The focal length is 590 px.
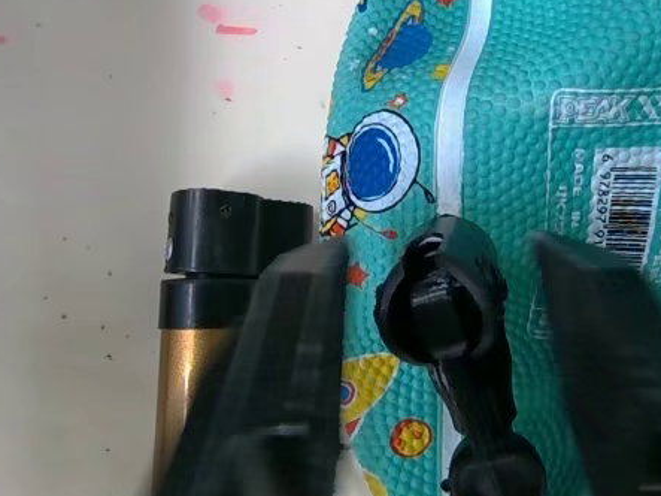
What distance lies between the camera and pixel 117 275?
19.8 centimetres

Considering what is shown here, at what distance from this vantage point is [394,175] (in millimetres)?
126

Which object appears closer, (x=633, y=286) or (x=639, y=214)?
(x=633, y=286)

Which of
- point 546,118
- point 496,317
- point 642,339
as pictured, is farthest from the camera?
point 546,118

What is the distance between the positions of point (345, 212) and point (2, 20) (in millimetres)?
157

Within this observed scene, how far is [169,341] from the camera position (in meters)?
0.17

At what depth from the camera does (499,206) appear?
0.12m

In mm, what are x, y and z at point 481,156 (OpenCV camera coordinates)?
(31, -19, 116)

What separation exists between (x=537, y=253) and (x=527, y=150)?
0.03 metres

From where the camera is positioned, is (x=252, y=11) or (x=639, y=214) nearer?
(x=639, y=214)

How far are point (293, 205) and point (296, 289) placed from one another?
103 mm

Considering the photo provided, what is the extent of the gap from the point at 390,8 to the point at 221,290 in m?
0.09

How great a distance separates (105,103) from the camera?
0.20 metres

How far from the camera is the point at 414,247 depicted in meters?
0.09

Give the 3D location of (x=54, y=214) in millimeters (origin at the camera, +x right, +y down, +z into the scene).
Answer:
(-91, -11, 201)

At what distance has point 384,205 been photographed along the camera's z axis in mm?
127

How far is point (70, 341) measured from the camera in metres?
0.20

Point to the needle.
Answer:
[448,308]
